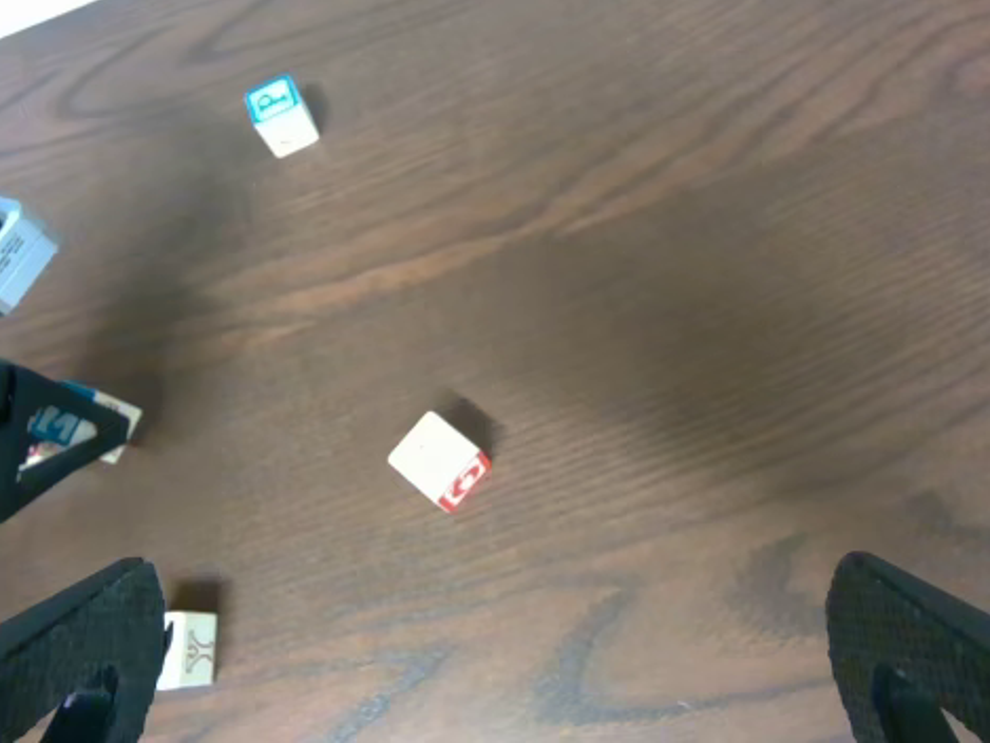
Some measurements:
(1) how far till the fingertips are even with the red-and-white block at 438,459
Use metres. No need to be exact.
Solution: 0.18m
(2) How much lateral travel brings the tool tip in line with the red-and-white block at 438,459? Use metres. No need to be exact.
Solution: left by 0.02m
